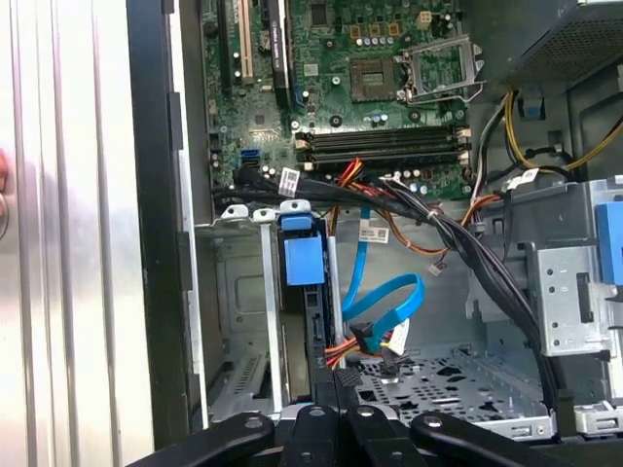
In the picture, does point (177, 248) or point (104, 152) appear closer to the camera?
point (177, 248)

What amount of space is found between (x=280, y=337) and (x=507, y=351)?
0.218 meters

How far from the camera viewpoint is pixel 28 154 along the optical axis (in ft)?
1.237

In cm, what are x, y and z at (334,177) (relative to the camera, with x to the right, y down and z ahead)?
(2.3, -5.5, 35.4)

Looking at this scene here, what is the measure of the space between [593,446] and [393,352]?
11.3 cm

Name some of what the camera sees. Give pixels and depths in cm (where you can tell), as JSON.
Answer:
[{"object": "disk", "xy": [302, 261], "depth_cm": 21.8}, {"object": "blue flat wire", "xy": [407, 309]}]

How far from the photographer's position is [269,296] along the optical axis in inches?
8.70

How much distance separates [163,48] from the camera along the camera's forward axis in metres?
0.203

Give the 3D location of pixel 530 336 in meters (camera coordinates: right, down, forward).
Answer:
(0.140, 0.062, 0.243)

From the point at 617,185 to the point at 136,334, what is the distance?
39.8 cm

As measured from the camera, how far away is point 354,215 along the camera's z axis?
0.372 m

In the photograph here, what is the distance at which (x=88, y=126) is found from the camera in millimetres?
379

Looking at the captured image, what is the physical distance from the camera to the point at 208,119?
1.180 ft

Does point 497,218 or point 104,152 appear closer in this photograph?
point 497,218

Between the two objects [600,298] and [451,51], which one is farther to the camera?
[451,51]

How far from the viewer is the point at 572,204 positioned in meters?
0.232

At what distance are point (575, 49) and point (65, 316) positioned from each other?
495 millimetres

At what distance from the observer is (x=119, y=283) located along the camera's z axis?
37.6 cm
